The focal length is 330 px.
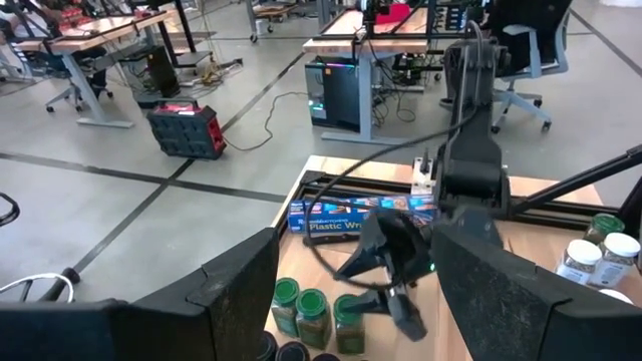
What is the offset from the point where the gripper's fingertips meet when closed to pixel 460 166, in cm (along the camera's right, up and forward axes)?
(15.0, 3.8, 26.6)

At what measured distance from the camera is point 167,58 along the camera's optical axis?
356.6cm

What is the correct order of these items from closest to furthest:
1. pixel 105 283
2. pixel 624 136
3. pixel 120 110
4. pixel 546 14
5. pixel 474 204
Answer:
pixel 474 204 → pixel 105 283 → pixel 546 14 → pixel 624 136 → pixel 120 110

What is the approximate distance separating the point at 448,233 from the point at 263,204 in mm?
2070

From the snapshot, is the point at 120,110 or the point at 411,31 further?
the point at 120,110

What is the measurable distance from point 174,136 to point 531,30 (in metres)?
2.58

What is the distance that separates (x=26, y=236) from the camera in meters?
2.04

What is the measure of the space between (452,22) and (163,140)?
2.29 metres

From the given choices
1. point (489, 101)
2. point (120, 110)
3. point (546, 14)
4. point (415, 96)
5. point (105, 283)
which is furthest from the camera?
point (120, 110)

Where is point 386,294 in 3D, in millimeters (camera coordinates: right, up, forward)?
(74, -129, 377)

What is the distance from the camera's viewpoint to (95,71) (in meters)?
3.14

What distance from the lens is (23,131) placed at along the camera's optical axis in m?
3.27

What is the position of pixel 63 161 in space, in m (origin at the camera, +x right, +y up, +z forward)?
(-2.214, 0.181, 2.744)

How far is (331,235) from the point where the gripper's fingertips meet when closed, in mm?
658

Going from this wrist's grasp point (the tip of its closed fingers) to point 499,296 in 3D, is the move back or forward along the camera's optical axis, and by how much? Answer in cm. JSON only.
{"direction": "back", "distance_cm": 3.9}

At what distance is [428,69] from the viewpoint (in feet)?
9.81

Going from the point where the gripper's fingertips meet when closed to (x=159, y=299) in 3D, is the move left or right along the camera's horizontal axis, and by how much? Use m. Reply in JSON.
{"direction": "left", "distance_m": 0.041}

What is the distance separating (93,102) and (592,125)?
4364 millimetres

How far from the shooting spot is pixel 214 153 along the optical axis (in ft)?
8.43

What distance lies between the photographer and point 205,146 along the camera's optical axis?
2546 millimetres

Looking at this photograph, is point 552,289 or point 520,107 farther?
point 520,107

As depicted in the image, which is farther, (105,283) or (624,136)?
(624,136)

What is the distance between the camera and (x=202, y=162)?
257.4cm

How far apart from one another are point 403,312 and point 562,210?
0.65 metres

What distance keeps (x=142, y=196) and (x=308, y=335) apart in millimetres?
2178

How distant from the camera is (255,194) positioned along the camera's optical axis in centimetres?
220.3

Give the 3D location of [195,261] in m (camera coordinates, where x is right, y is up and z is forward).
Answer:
(-0.699, -0.427, 1.771)
